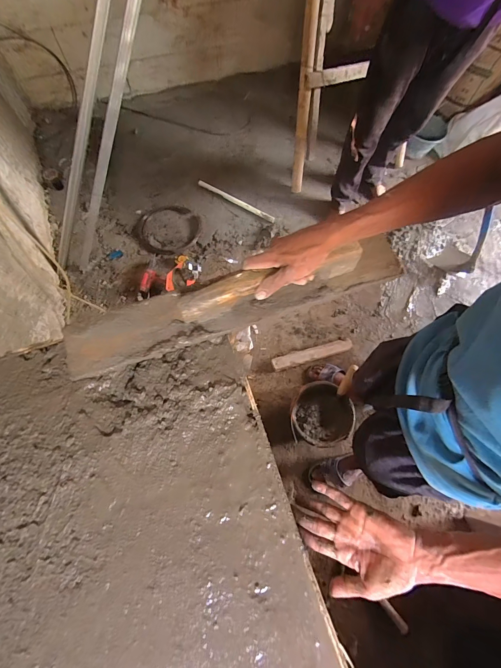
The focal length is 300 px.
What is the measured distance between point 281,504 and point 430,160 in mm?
2340

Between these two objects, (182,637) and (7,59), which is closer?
(182,637)

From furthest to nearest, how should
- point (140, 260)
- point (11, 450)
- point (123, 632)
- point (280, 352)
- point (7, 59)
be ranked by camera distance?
point (7, 59) > point (140, 260) > point (280, 352) > point (11, 450) > point (123, 632)

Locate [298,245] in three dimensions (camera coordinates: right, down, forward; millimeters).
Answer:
(69, -127, 440)

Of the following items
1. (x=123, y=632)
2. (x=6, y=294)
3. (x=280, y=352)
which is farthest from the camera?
(x=280, y=352)

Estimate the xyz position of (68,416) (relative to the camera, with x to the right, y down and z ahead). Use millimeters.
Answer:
(-286, 129, 479)

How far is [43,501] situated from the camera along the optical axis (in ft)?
1.452

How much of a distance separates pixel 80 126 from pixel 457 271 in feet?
6.058

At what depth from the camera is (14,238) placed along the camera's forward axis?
1.214 metres

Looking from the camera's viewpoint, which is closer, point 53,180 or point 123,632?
point 123,632

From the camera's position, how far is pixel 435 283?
160.4 centimetres

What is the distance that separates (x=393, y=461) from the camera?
62.8cm

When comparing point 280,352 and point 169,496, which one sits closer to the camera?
point 169,496

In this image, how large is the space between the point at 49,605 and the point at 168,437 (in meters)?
0.253

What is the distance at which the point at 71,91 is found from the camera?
206.7 cm

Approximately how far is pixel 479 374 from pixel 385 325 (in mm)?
1318

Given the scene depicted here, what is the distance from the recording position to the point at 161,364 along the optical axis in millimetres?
510

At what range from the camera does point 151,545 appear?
0.429 m

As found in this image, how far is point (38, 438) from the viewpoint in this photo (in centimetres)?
46.9

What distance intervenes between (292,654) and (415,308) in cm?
152.0

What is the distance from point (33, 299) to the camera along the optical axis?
48.14 inches

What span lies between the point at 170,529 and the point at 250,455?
0.493 ft

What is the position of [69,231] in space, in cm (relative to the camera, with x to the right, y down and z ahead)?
(-95.4, -53.9, 160.2)
